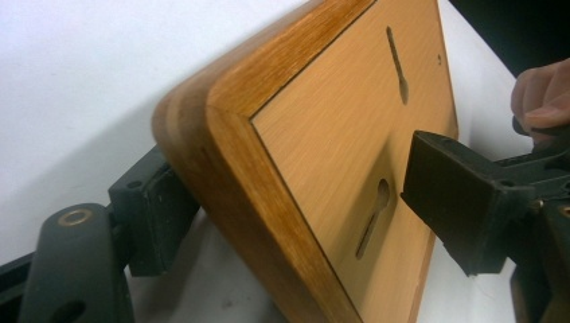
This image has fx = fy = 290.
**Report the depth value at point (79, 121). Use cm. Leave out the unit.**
10

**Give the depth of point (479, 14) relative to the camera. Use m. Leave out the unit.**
0.40

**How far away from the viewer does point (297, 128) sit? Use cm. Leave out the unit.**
6

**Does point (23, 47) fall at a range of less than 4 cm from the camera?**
no

